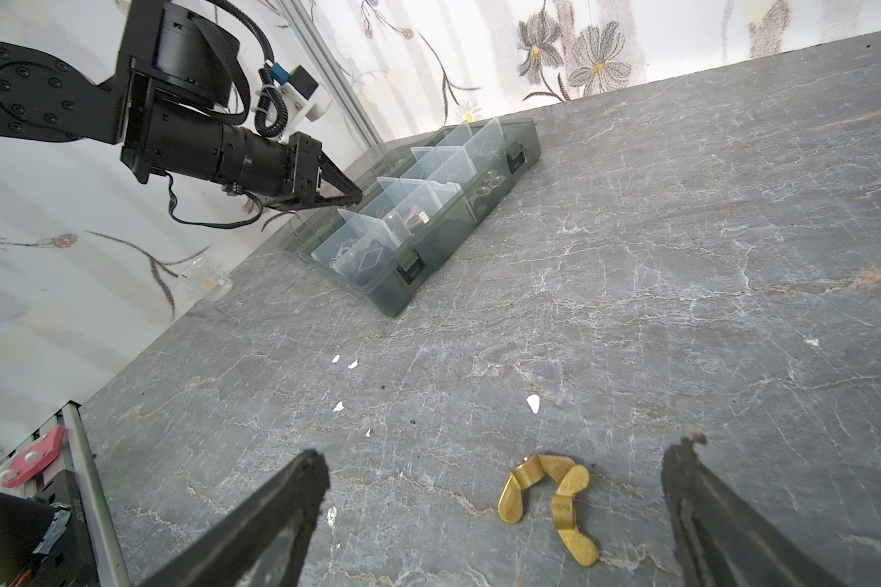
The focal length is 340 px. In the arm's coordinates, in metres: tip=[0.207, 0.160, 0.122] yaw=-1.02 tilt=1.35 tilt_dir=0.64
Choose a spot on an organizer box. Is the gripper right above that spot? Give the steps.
Organizer box: at (444, 238)
Spot straight below the gripper: (579, 568)
Error right in the picture ≈ -0.090 m
Error up in the picture ≈ 0.280 m
Picture right, in the arm's axes = (cos(yaw), sin(yaw)) = (cos(-1.02), sin(-1.02)) = (0.523, -0.852)
Picture up, in the arm's axes = (-sin(yaw), cos(yaw)) = (0.852, 0.523)
Move = error right · picture right + error up · picture up = -0.090 · (0.523, -0.852) + 0.280 · (0.852, 0.523) = (0.191, 0.223) m
Goal = tip + move = (0.207, 0.160) + (0.191, 0.223) = (0.398, 0.383) m
Length of the move = √(0.191² + 0.223²) = 0.294 m
Lined up (within 0.02 m)? 0.294 ≥ 0.02, so no
